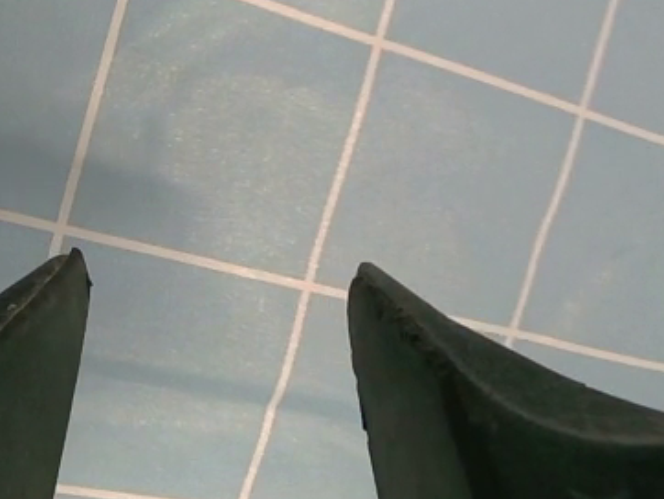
How far away from the viewer does the spot at (373, 109) sit? -> 9 in
How far away from the viewer does the spot at (90, 342) sit? -> 9 in
How far away from the viewer does the spot at (70, 87) sit? -> 8 in
